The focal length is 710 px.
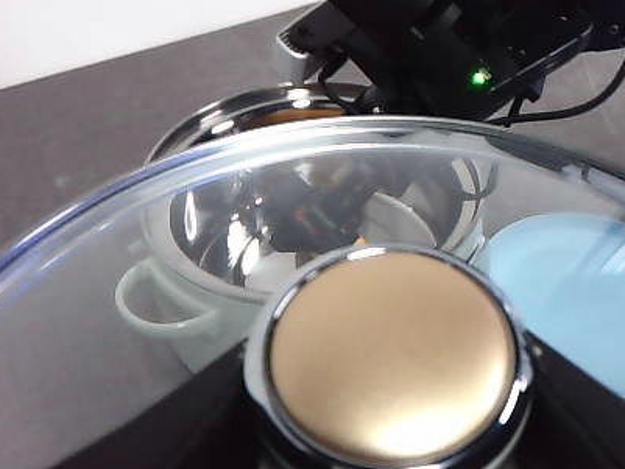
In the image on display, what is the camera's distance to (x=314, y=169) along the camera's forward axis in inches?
8.10

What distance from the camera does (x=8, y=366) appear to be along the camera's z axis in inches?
7.48

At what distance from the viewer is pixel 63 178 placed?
733 mm

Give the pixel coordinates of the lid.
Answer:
(192, 303)

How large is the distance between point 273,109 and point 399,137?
0.365 meters

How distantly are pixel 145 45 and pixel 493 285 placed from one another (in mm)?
878

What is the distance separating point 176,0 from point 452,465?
889 millimetres

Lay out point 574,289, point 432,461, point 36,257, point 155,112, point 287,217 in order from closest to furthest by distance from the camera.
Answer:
point 432,461
point 36,257
point 287,217
point 574,289
point 155,112

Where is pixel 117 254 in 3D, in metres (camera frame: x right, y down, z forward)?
(-0.053, 0.005, 0.201)

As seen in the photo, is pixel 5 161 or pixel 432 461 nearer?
pixel 432 461

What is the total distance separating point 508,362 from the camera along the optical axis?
0.095 m

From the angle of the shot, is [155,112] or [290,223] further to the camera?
[155,112]

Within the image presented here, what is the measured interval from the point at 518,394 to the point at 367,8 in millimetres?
326

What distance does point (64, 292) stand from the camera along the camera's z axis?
195 millimetres

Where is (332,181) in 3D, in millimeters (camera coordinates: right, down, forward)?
(6, -16, 208)

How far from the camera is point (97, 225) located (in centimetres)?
19.5

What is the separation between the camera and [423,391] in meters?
0.091

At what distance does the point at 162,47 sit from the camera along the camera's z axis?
0.916 m
